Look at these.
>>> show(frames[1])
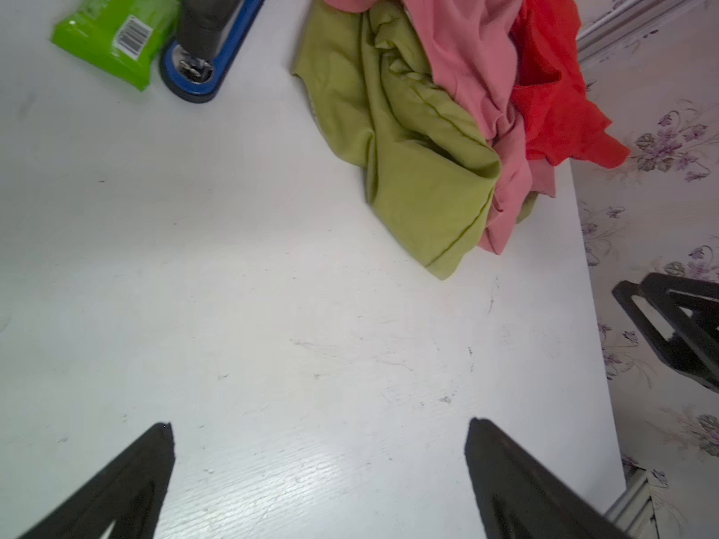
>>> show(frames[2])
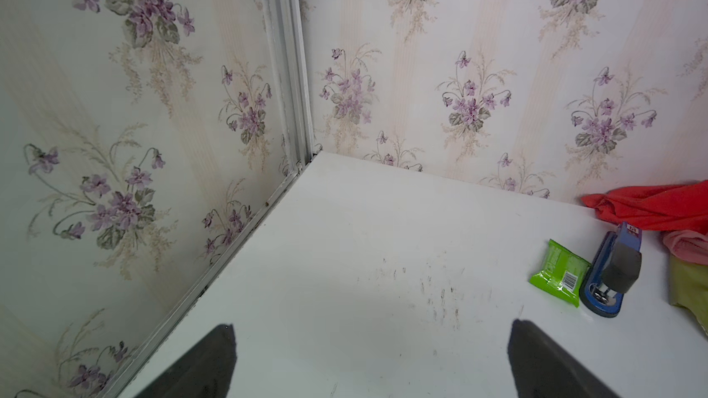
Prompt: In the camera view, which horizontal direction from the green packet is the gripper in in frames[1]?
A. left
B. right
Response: B. right

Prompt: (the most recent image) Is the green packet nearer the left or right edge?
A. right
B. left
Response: A. right

